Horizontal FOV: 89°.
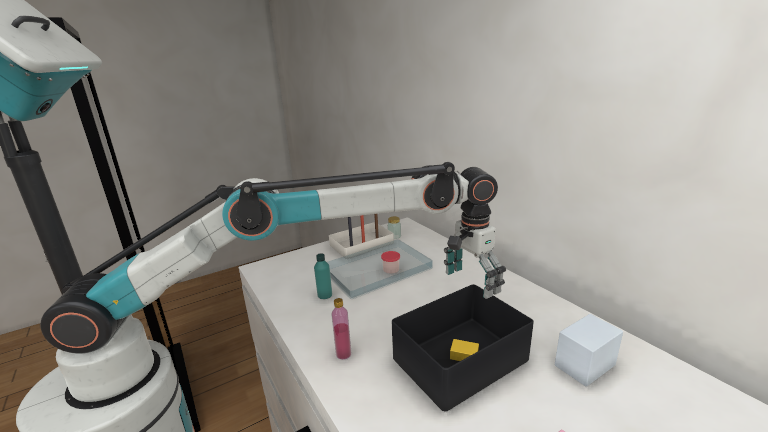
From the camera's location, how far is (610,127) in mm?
1146

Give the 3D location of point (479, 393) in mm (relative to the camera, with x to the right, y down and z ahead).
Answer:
(232, 431, 962)

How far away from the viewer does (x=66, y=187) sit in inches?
112.18

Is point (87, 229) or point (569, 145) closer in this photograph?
point (569, 145)

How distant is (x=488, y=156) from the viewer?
62.00 inches

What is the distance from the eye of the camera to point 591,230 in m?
1.274

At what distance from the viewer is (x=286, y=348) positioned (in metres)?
1.162

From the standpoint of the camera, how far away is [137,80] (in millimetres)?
2884

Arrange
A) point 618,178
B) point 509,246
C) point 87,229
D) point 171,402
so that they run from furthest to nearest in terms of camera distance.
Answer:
point 87,229
point 509,246
point 618,178
point 171,402

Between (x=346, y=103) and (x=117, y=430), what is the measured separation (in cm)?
205.3

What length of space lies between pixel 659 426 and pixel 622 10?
1.020 m

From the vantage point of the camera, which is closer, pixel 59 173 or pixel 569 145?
pixel 569 145

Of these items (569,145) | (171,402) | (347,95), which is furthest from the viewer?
(347,95)

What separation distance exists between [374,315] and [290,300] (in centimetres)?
30.9

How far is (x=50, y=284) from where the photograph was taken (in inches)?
117.11

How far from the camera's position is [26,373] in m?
2.522

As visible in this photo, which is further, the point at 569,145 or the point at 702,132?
the point at 569,145

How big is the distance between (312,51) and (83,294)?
7.619 ft

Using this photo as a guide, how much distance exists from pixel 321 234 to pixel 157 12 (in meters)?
2.037

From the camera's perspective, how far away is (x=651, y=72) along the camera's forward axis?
1.025 metres

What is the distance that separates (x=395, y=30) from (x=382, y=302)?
130.3 centimetres

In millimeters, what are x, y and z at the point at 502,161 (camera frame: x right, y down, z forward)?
(455, -209, 1520)

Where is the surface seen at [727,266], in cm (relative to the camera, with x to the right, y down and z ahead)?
(85.6, 12.6, 98.5)
